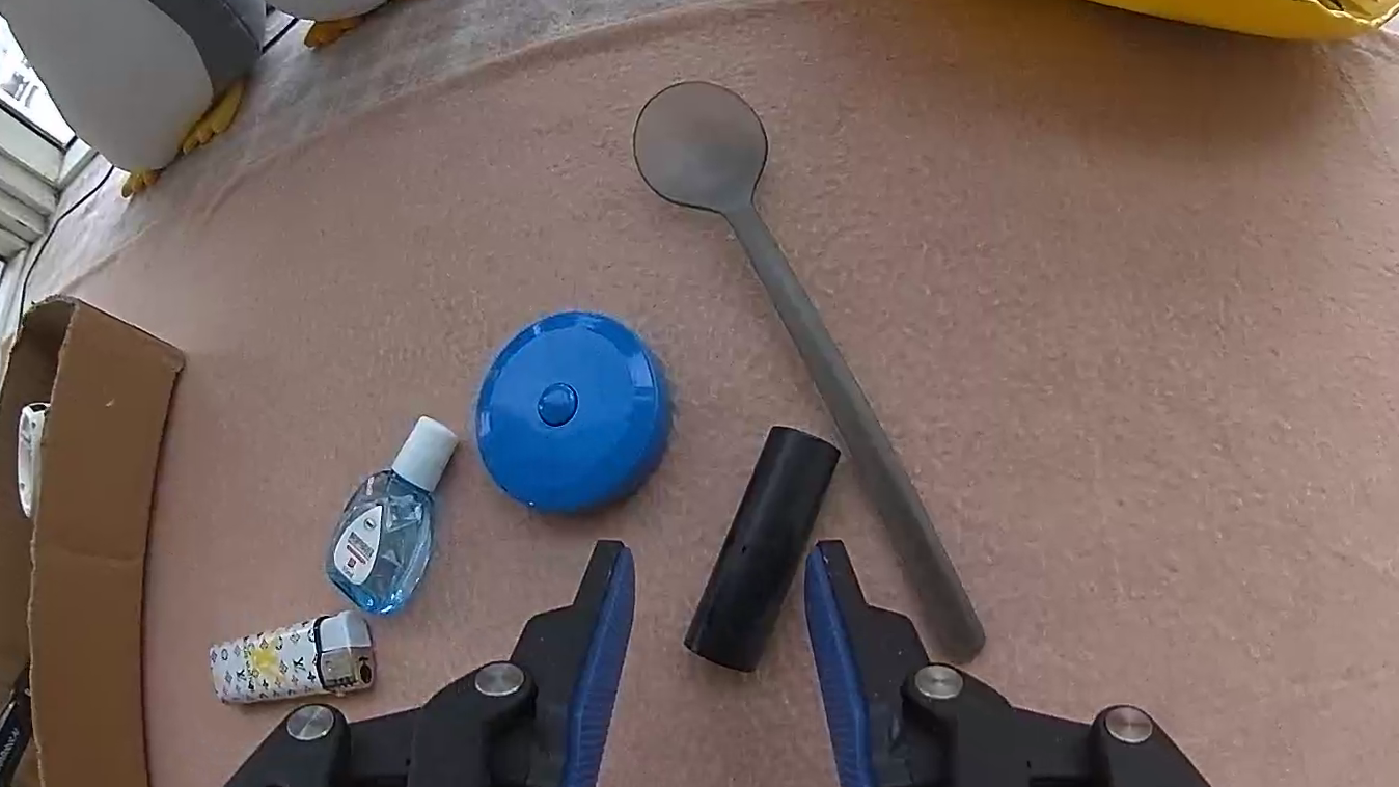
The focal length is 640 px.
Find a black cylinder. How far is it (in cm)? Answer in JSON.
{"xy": [764, 551], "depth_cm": 12.9}
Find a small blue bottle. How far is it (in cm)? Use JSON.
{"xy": [388, 520], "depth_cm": 15.1}
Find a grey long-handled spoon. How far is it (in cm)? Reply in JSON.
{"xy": [798, 318], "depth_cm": 15.2}
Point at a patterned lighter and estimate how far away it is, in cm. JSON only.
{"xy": [295, 657], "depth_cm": 15.3}
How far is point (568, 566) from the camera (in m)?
0.153
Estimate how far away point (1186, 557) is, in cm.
11.8
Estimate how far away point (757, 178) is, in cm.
16.5
